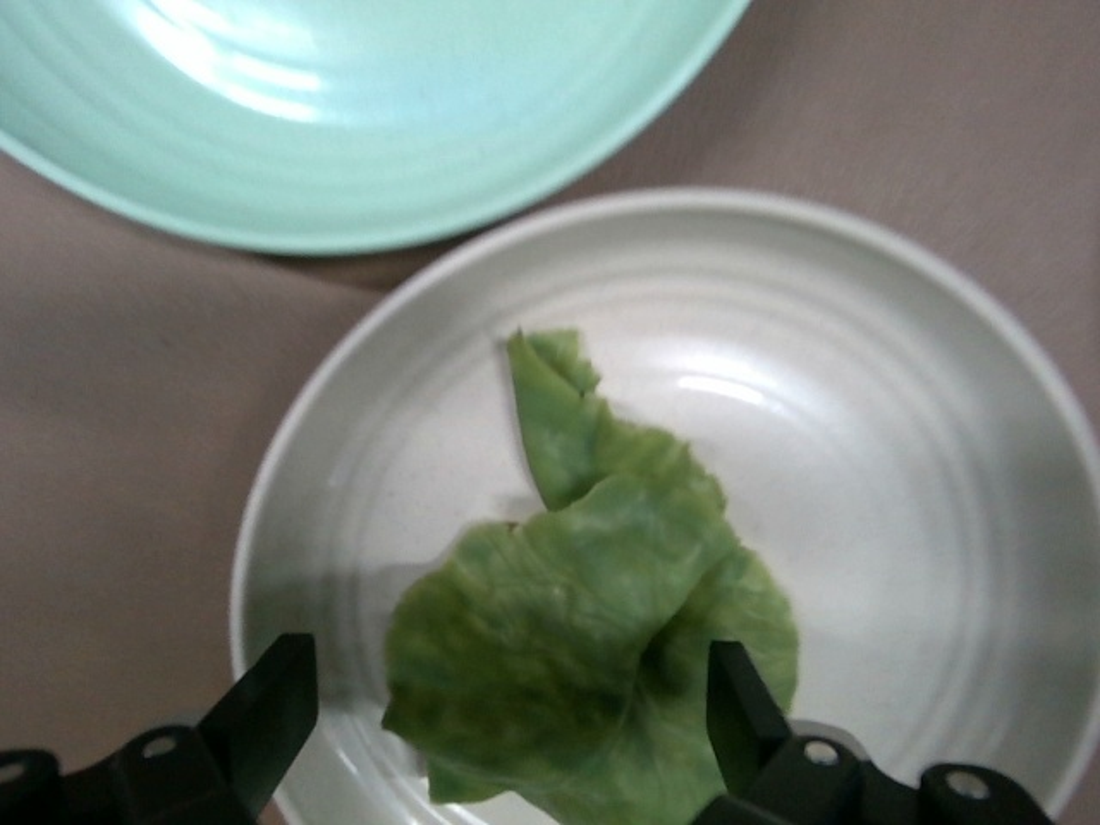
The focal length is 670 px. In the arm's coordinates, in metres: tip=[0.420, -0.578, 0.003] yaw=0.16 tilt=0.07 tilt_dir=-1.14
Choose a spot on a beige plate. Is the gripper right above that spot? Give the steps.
Beige plate: at (894, 432)
Where the gripper would land: (513, 671)
Offset right in the picture ≈ 0.093 m
Offset up in the picture ≈ 0.057 m
Picture right, in the arm's axes = (cos(yaw), sin(yaw)) = (cos(0.16), sin(0.16)) = (0.987, 0.159)
Picture up, in the arm's axes = (-sin(yaw), cos(yaw)) = (-0.159, 0.987)
Move = offset right × picture right + offset up × picture up = 0.093 × (0.987, 0.159) + 0.057 × (-0.159, 0.987) = (0.083, 0.071) m
Goal = tip + move = (0.420, -0.578) + (0.083, 0.071) = (0.503, -0.507) m
Distance to move = √(0.083² + 0.071²) = 0.109 m
Lined up (within 0.02 m)? 0.109 ≥ 0.02, so no
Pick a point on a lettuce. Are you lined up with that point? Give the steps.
Lettuce: at (593, 653)
Where the gripper would land: (513, 671)
Offset right in the picture ≈ 0.019 m
Offset up in the picture ≈ 0.012 m
Picture right, in the arm's axes = (cos(yaw), sin(yaw)) = (cos(0.16), sin(0.16)) = (0.987, 0.159)
Picture up, in the arm's axes = (-sin(yaw), cos(yaw)) = (-0.159, 0.987)
Move = offset right × picture right + offset up × picture up = 0.019 × (0.987, 0.159) + 0.012 × (-0.159, 0.987) = (0.017, 0.015) m
Goal = tip + move = (0.420, -0.578) + (0.017, 0.015) = (0.437, -0.563) m
Distance to move = √(0.017² + 0.015²) = 0.023 m
Lined up (within 0.02 m)? 0.023 ≥ 0.02, so no
